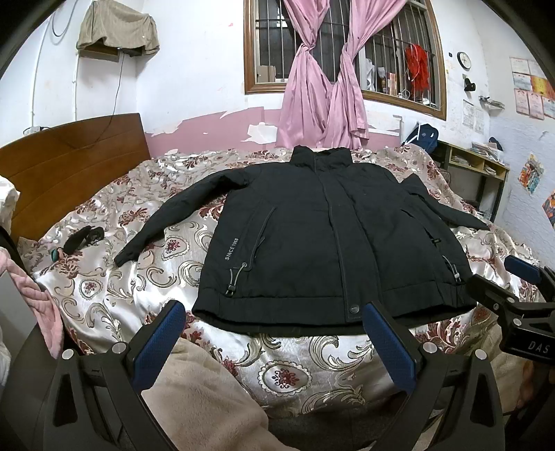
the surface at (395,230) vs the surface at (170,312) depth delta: 0.251 metres.
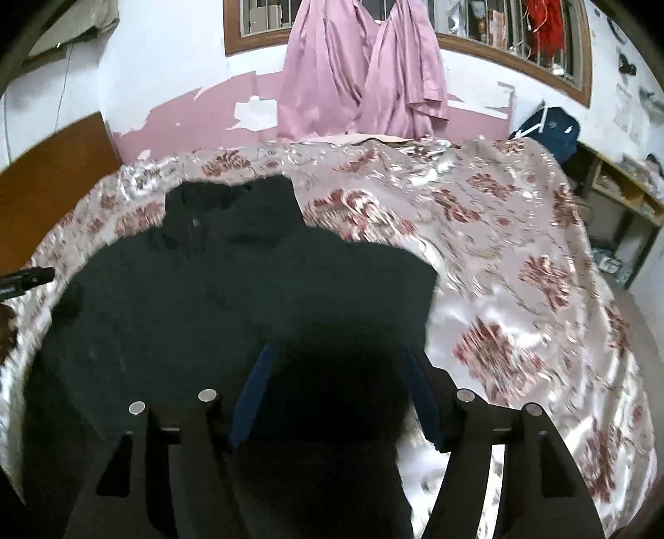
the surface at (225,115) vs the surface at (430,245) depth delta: 0.570 metres.
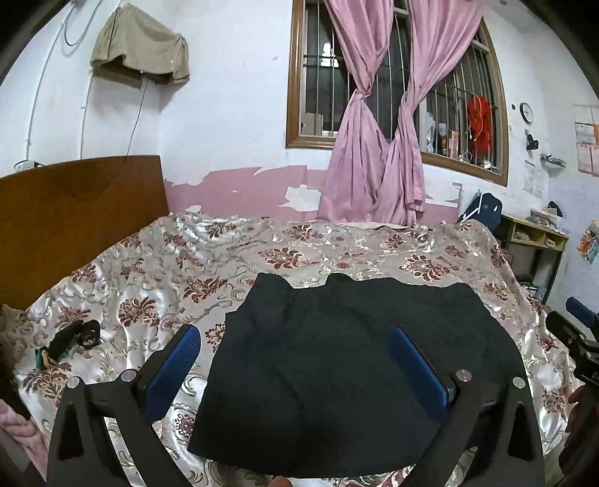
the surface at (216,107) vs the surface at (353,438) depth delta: 1.000 metres.
